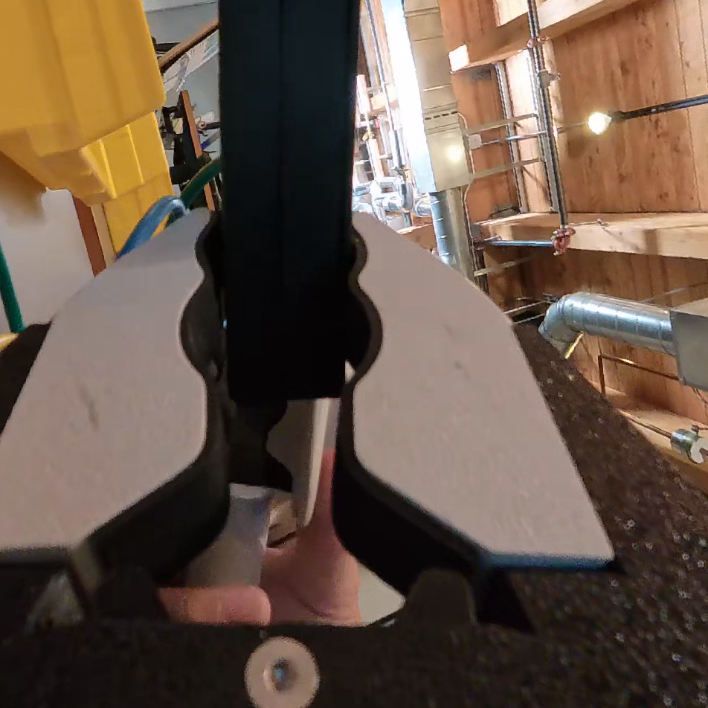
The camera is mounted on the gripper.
(1) How far away does the thin black switch at pixel 286,94 sit from the point where this was shot? A rough figure will do.
Solution: 0.1 m.
(2) Find the distance between point 615,200 and the camera. A rough figure will do.
Solution: 3.7 m.
(3) What is the distance between the camera and point 181,114? A rough figure will do.
Solution: 2.9 m.
(4) What's the distance to point 524,185 from the camera position? A rough figure will do.
Solution: 4.5 m.
